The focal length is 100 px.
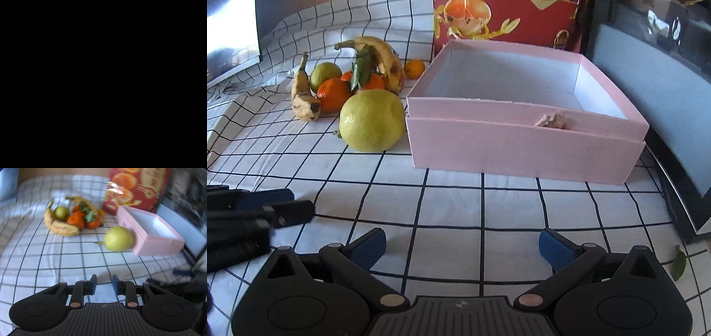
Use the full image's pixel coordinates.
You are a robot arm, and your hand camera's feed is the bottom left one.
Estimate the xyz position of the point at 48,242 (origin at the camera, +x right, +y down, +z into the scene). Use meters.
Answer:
(-0.137, -0.028, 0.214)

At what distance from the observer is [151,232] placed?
0.365m

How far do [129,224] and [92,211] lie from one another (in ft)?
0.372

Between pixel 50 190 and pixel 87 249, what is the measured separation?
321 millimetres

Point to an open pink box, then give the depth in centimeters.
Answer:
[155, 244], 21.6 centimeters

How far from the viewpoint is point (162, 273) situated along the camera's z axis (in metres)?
0.216

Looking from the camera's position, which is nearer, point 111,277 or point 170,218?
point 111,277

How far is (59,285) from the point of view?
0.273 ft

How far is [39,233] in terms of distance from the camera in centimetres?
22.9

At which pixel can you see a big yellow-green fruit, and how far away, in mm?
(118, 238), 194 mm

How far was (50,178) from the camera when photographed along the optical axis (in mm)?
286

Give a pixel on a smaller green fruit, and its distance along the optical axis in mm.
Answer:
[61, 212], 251 mm

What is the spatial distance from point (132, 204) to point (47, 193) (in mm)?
366

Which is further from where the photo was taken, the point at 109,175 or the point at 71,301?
the point at 109,175

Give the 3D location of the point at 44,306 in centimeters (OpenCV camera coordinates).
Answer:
(-4.1, 3.8, 5.2)

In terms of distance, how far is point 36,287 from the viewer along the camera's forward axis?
131 millimetres

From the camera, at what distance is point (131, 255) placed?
0.790ft

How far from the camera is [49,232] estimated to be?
9.51 inches

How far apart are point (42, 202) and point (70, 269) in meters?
0.329

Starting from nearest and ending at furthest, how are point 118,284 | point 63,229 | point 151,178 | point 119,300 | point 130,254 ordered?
point 118,284 < point 119,300 < point 63,229 < point 130,254 < point 151,178
